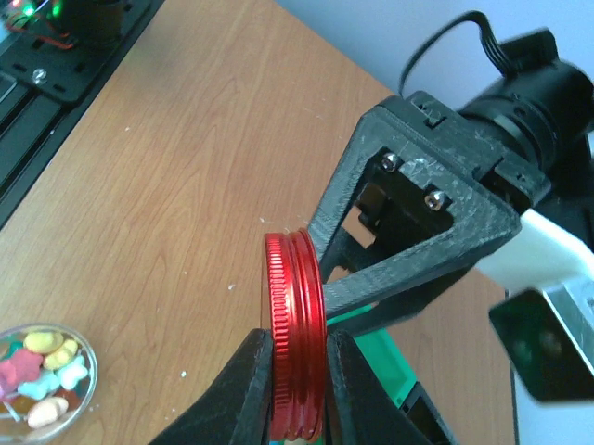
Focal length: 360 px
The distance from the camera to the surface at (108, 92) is 0.382 m.
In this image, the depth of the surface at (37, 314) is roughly 0.292 m.
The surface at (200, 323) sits 0.357 m from the camera.
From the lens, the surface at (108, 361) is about 0.307 m away.
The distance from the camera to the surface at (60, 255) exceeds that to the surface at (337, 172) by 0.180 m.
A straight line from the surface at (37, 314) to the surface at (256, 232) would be 0.220 m long.
